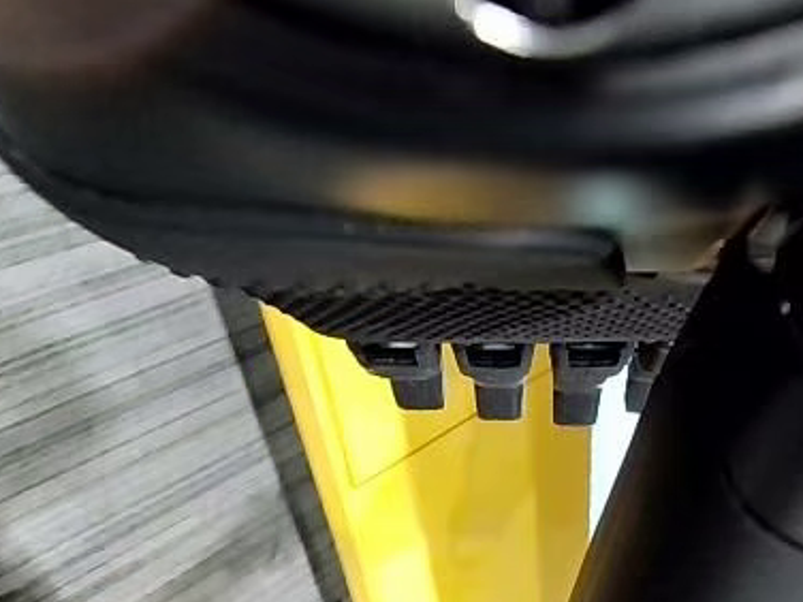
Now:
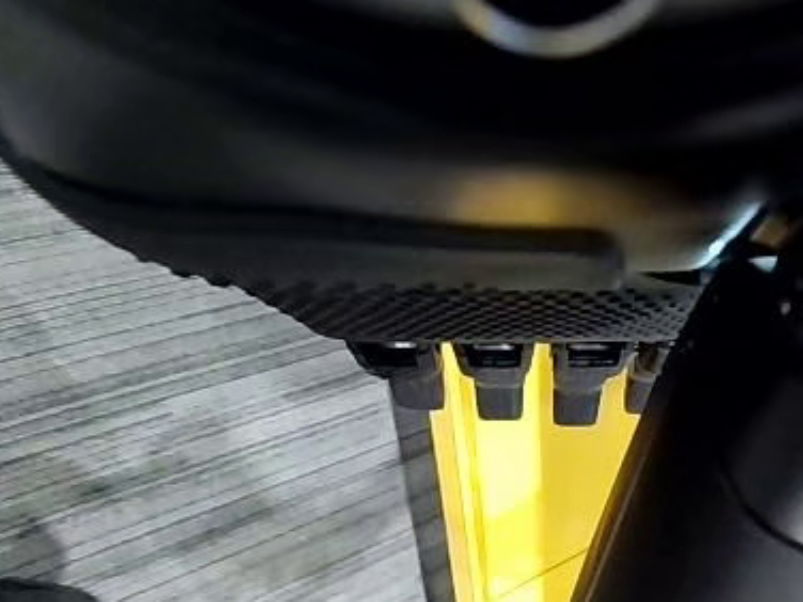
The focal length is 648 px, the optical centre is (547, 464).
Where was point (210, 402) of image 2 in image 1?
out of view
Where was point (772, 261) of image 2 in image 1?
on the gripper
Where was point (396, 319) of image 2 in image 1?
on the gripper
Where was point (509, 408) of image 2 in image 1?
on the gripper
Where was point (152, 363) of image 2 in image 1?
out of view
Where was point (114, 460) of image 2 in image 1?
out of view
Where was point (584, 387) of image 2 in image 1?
on the gripper
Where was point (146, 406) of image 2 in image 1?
out of view
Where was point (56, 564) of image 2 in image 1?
out of view
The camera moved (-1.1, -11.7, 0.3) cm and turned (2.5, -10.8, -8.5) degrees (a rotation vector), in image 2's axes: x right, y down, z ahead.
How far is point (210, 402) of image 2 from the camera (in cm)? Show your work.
In image 1: out of view, so can't triangulate
Estimated depth ≈ 63.2 cm
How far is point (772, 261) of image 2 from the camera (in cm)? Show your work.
In image 1: it moves with the camera, so can't triangulate
Estimated depth ≈ 5.5 cm
